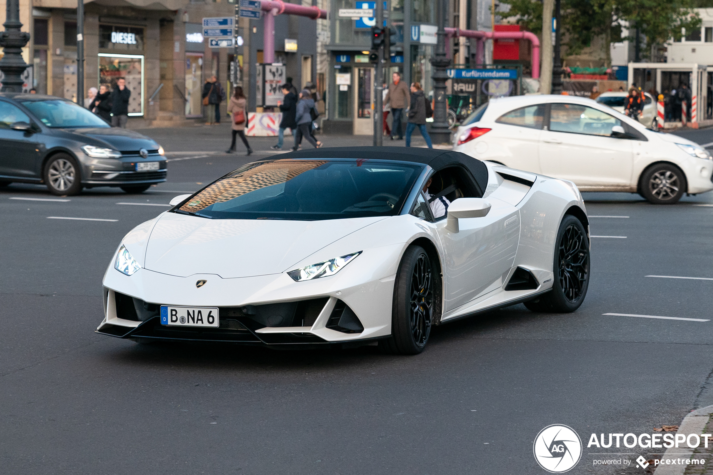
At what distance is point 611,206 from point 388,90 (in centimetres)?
1843

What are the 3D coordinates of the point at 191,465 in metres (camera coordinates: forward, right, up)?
(4.55, -0.65, -0.90)

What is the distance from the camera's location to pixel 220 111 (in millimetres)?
49062

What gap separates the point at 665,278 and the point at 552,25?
124 ft

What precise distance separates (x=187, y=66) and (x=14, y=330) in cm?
3898

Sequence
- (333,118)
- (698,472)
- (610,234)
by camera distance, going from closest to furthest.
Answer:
(698,472) → (610,234) → (333,118)

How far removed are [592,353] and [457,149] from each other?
10.9 m

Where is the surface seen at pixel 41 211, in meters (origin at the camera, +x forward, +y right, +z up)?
(15.36, -4.18, 0.35)

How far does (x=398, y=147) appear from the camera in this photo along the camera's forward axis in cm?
795

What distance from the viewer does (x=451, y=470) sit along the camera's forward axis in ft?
14.9

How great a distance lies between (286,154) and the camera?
8.03 meters

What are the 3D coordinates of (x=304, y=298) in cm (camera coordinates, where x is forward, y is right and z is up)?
(605, -27, -32)

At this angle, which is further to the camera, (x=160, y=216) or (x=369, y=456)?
(x=160, y=216)

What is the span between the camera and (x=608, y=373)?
630cm

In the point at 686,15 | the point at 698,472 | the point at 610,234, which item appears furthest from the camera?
the point at 686,15

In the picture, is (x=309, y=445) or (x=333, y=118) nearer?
(x=309, y=445)

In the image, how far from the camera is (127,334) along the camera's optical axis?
6.38 m

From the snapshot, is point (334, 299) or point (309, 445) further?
point (334, 299)

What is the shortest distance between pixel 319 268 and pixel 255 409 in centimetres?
101

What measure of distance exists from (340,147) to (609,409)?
9.93 ft

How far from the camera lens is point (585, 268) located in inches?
336

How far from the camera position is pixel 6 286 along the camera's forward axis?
9.41 meters

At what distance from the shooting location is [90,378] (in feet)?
20.0
